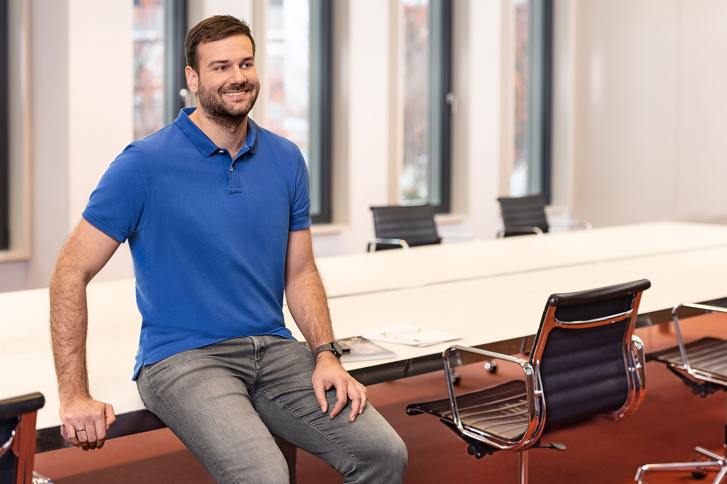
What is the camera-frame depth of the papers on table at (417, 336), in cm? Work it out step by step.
Edge pixels: (361, 331), (461, 337)
True size across the view ≈ 30.0 cm
Size in the image = √((461 − 361)² + (337 − 331)²) = 100 px
Focal length ≈ 780 px
Depth = focal length × true size ÷ size in the image = 780 × 30.0 ÷ 100 = 234.0 cm
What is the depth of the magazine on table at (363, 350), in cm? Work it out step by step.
Edge pixels: (340, 359), (396, 354)
True size across the view ≈ 15.2 cm
Size in the image = √((396 − 340)² + (359 − 354)²) = 56 px
Depth = focal length × true size ÷ size in the image = 780 × 15.2 ÷ 56 = 211.7 cm
